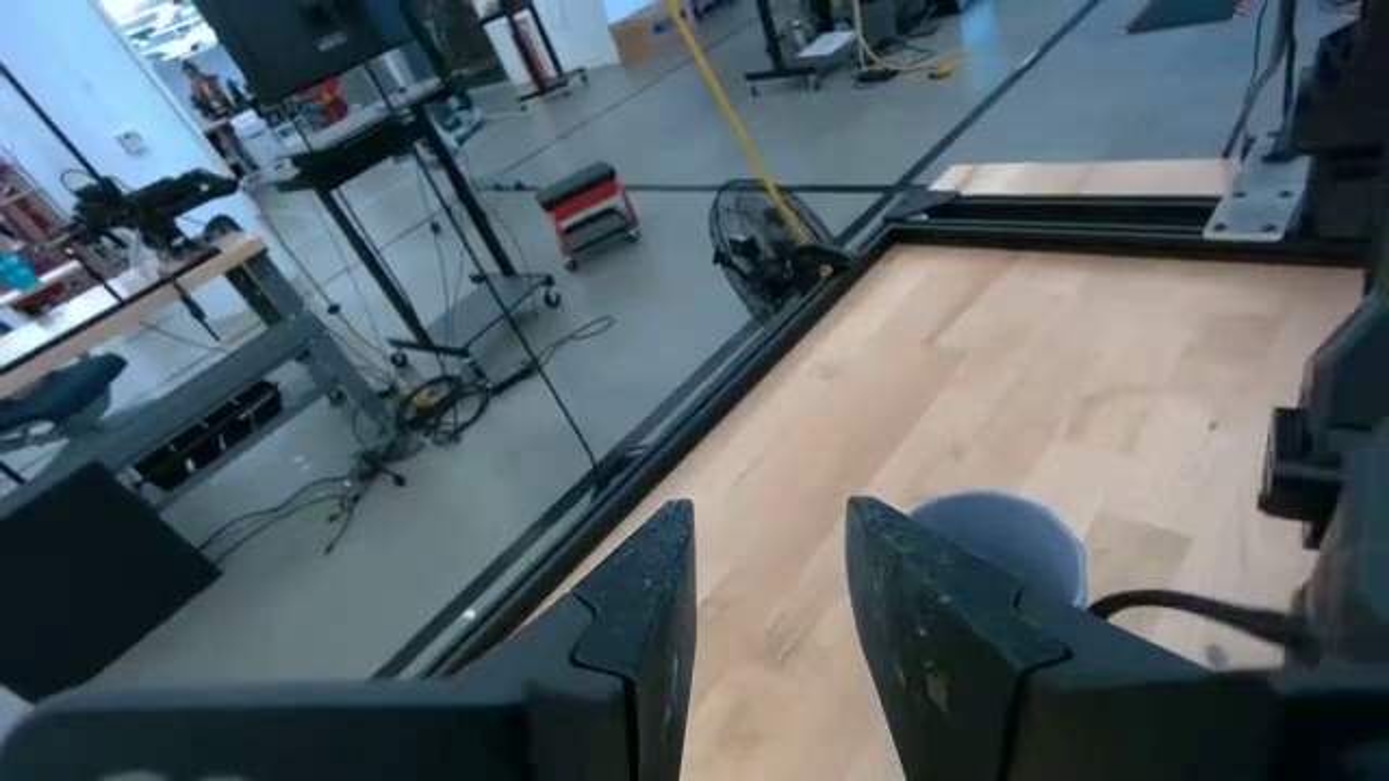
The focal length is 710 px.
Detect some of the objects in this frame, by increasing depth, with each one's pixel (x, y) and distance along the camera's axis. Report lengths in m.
1. black fan: [760, 254]; 1.948 m
2. black monitor: [90, 567]; 2.120 m
3. black chair: [70, 404]; 2.401 m
4. black rolling cart: [406, 124]; 2.571 m
5. gray workbench: [294, 335]; 2.596 m
6. red rolling stool: [589, 207]; 3.453 m
7. black rolling cart: [548, 72]; 6.226 m
8. cardboard box: [650, 31]; 6.484 m

